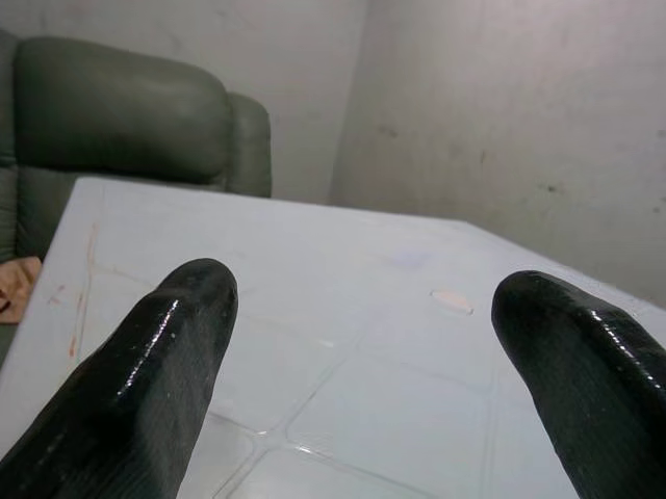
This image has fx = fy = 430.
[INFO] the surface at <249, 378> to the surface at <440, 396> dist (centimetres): 13.4
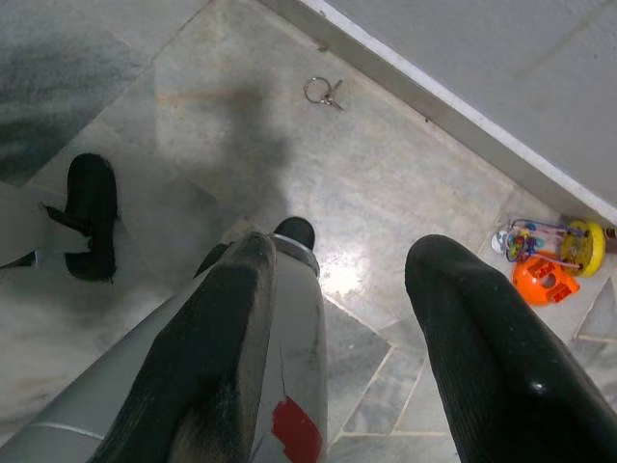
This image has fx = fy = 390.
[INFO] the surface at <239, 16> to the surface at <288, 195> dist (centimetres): 28.6
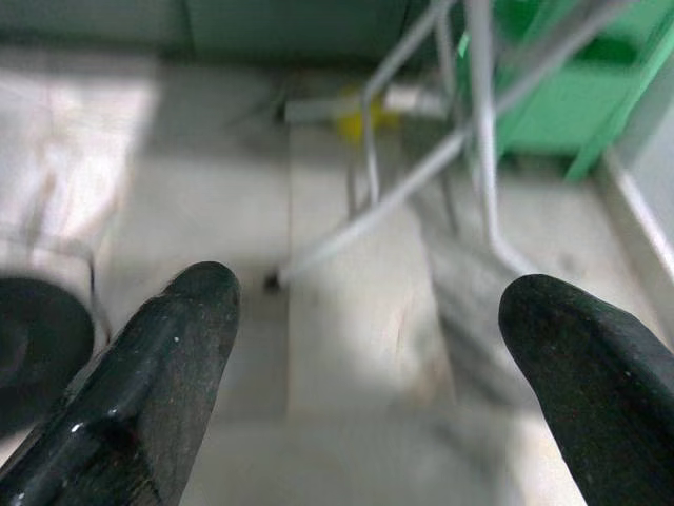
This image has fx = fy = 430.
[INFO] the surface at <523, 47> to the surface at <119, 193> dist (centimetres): 78.5
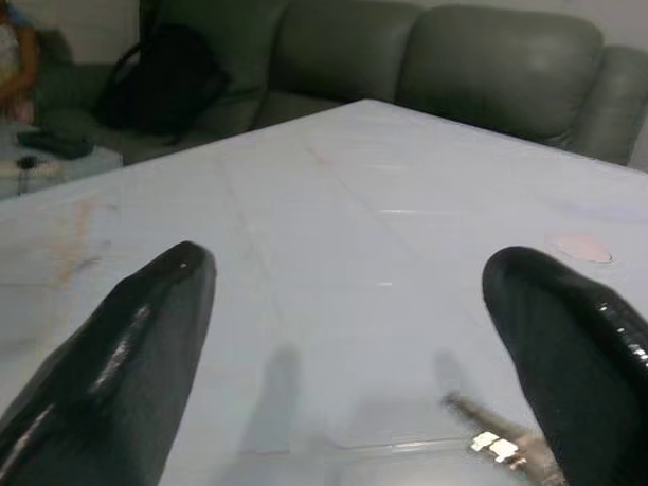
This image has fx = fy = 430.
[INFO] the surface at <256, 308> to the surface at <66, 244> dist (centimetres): 13.6
